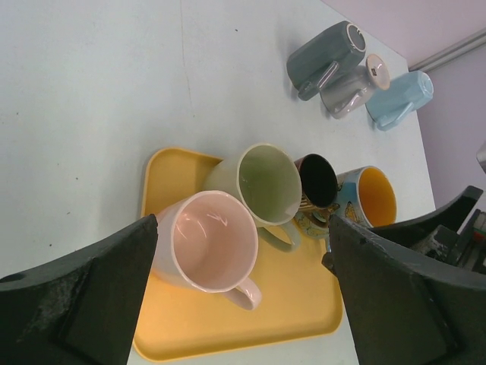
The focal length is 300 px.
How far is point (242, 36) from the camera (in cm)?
46.2
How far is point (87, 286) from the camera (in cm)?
8.5
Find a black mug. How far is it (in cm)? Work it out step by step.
Location: (335, 52)
Endpoints: (312, 39), (338, 77)
Size in pixels = √((338 - 312)² + (77 - 39)²) = 46 px
Actual size ≈ 7.2 cm
Distance from the camera = focal length × actual size / size in pixels = 300 × 7.2 / 46 = 47.0 cm
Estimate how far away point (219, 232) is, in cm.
31.9
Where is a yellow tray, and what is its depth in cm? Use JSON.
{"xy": [183, 322], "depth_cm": 30.9}
